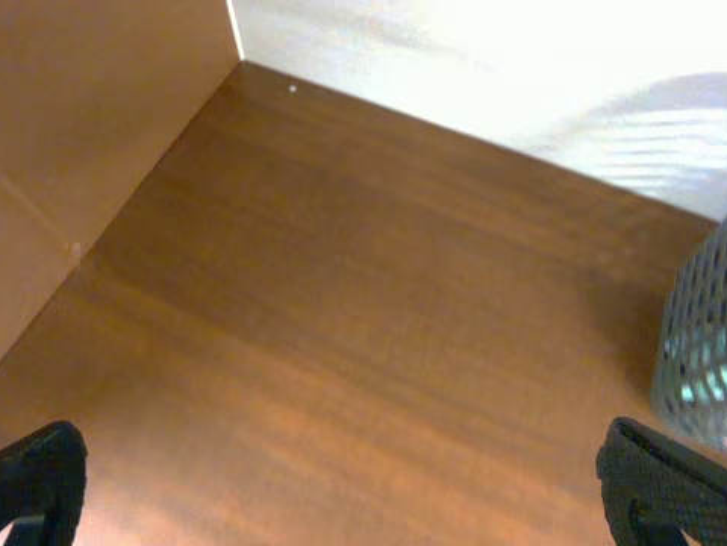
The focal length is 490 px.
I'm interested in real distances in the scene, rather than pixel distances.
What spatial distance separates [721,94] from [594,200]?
19.5cm

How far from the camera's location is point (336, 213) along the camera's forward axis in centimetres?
68.6

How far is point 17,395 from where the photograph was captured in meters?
0.570

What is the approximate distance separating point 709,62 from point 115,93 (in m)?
0.681

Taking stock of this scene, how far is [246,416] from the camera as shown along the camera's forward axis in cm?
56.1

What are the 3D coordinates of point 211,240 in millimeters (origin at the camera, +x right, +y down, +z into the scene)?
(-207, -44, 666)

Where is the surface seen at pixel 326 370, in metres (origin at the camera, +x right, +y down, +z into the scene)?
(-0.044, 0.116, 0.586)

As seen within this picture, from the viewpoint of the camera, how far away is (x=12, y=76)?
0.476 meters

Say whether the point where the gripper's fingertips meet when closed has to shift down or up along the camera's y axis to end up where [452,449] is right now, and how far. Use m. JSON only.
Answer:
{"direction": "down", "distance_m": 0.162}

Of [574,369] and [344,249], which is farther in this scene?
[344,249]

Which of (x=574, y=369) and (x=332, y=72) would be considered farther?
(x=332, y=72)

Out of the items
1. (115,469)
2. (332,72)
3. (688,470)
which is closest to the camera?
(688,470)

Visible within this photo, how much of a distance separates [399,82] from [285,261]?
316mm

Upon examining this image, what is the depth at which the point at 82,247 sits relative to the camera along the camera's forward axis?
0.648 meters

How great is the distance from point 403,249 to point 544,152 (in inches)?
10.23

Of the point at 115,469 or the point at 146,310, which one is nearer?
the point at 115,469

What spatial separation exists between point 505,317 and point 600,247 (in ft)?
0.572

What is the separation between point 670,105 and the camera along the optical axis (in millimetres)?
575

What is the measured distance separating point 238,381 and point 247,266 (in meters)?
0.153

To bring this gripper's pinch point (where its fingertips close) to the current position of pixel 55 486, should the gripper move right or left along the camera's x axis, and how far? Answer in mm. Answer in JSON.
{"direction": "left", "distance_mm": 51}

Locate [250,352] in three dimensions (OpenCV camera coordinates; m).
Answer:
(-0.137, 0.096, 0.595)

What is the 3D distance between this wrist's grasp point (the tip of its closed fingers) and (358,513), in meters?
0.475

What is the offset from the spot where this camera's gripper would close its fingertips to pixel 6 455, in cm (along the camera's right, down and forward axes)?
(-5.4, -0.5, -2.0)

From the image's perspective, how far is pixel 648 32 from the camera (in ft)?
1.706

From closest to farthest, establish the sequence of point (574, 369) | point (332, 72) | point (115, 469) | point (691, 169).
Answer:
point (115, 469)
point (574, 369)
point (691, 169)
point (332, 72)

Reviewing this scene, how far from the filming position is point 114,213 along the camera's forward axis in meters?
0.679

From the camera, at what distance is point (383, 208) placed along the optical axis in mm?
690
